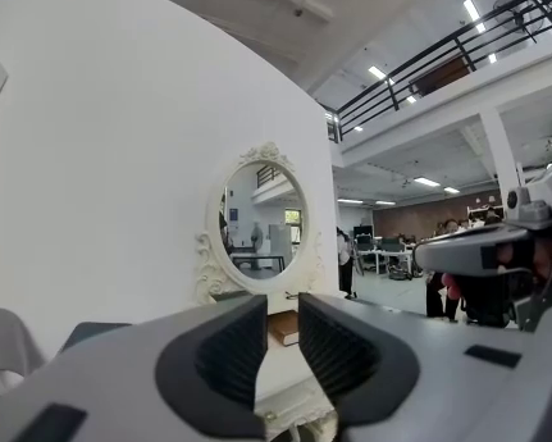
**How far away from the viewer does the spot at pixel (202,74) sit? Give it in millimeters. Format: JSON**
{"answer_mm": 784}

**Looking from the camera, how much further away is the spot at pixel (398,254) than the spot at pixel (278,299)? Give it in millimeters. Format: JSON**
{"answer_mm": 4179}

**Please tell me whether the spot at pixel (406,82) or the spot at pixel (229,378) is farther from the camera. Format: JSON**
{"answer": "spot at pixel (406,82)"}

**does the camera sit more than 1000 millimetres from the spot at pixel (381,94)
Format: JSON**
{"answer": true}

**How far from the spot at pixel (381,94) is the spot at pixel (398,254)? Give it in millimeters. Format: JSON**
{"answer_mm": 4360}

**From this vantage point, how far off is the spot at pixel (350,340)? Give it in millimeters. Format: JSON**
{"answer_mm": 73}

